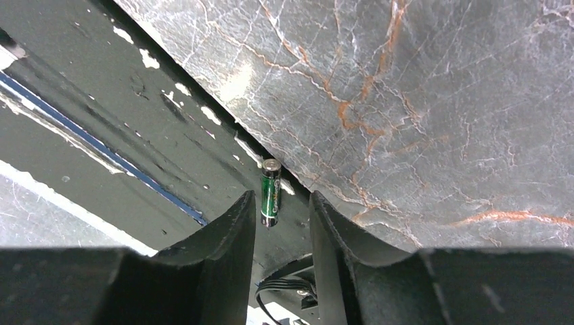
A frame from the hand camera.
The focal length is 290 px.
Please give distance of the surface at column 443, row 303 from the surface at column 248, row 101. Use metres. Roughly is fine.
about 0.11 m
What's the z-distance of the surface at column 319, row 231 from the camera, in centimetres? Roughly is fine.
about 10 cm
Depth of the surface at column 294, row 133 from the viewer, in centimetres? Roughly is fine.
about 14 cm
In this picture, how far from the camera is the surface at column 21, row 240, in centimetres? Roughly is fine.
about 21 cm
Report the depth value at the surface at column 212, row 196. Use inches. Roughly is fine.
about 7 in
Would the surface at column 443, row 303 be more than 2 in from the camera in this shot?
no
